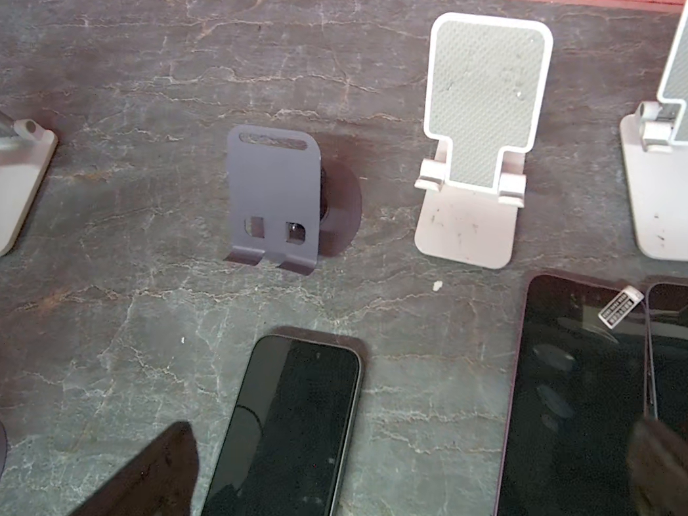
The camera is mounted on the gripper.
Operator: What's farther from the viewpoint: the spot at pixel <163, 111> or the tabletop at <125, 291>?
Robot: The spot at pixel <163, 111>
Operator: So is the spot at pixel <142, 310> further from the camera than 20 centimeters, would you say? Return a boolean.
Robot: True
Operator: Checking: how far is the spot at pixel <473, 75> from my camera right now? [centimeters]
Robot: 23.3 centimeters
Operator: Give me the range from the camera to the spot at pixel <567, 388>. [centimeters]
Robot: 24.4 centimeters
